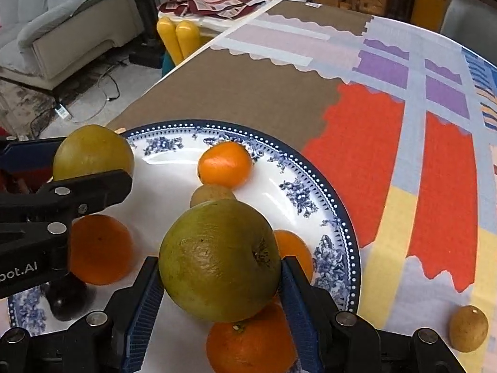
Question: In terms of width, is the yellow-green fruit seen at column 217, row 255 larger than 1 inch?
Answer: yep

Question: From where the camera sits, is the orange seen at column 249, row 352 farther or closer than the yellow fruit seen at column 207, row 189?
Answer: closer

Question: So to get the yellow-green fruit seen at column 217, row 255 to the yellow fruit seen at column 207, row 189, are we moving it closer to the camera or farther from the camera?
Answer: farther

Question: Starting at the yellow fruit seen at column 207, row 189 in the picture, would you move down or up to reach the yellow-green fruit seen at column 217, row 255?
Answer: down

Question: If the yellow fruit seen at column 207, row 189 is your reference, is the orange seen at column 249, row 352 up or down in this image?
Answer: down

